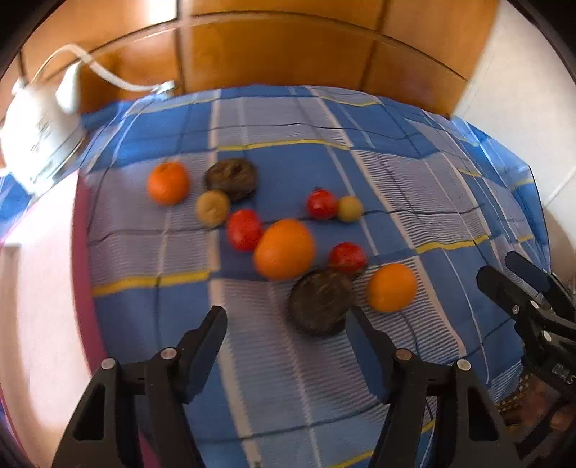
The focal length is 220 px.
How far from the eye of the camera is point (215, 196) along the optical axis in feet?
0.533

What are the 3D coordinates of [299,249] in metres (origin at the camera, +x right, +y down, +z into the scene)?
(0.008, -0.001, 0.137)

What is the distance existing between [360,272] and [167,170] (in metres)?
0.174

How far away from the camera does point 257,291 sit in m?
0.146

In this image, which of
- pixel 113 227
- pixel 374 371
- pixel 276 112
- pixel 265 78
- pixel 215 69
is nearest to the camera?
pixel 374 371

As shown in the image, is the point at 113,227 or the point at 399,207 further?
the point at 399,207

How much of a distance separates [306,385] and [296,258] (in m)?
0.081

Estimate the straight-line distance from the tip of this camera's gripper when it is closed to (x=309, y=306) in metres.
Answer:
0.014

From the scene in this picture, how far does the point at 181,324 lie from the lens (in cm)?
13.0

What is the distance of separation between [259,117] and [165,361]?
0.993 ft

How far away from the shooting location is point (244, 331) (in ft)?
0.422

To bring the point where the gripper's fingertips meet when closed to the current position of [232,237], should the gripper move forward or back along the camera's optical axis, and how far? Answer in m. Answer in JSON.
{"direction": "forward", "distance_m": 0.022}

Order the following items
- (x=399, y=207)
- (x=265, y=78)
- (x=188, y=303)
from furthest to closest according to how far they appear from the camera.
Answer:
(x=265, y=78) > (x=399, y=207) > (x=188, y=303)

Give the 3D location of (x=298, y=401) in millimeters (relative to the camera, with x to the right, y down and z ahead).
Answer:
(8, 93, 114)

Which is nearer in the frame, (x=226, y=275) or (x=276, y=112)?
(x=226, y=275)

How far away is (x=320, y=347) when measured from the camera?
0.433ft

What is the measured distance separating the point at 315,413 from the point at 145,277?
0.149 m

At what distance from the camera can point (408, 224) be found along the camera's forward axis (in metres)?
0.199

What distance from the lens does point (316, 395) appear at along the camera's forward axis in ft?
0.378

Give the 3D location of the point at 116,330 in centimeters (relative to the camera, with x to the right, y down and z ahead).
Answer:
(-12.3, 5.8, 11.8)

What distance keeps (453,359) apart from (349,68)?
534 mm

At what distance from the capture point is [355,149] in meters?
0.254

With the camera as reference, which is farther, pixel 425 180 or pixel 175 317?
pixel 425 180

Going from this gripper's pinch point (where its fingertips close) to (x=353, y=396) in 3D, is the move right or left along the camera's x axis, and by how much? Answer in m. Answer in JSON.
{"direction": "right", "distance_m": 0.044}

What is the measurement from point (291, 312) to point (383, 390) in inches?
3.07

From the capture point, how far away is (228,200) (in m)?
0.174

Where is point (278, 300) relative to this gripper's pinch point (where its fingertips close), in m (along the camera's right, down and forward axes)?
(-0.005, -0.001, 0.016)
